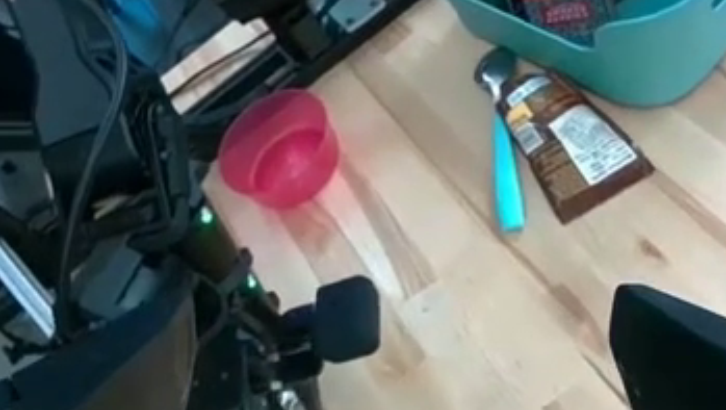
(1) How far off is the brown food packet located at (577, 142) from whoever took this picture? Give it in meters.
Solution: 0.531 m
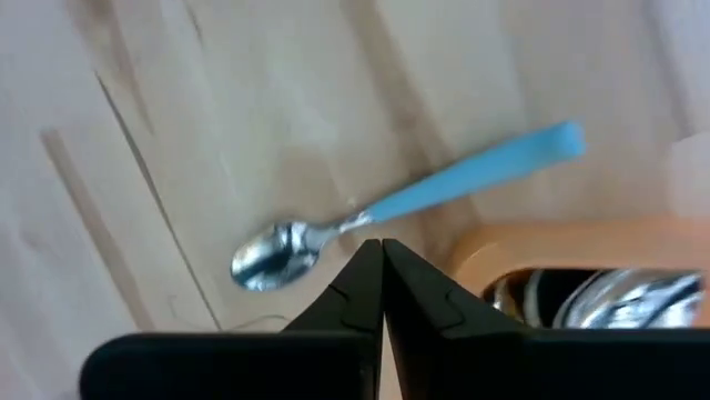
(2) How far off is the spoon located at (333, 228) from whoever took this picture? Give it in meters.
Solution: 0.170 m
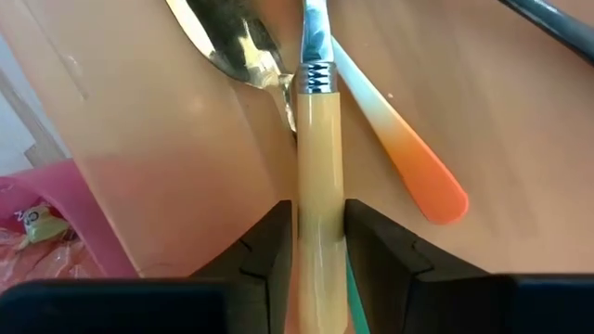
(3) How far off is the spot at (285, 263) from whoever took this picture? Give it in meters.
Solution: 0.082 m
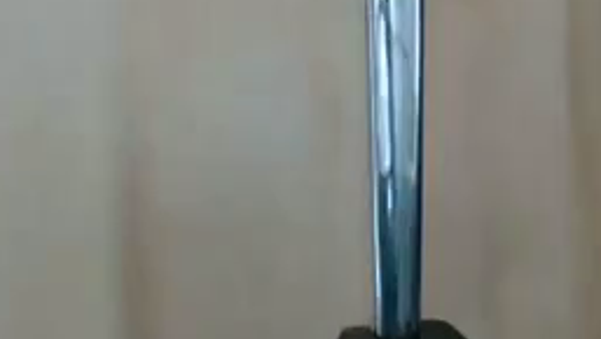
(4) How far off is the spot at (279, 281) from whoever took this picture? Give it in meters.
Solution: 0.140 m
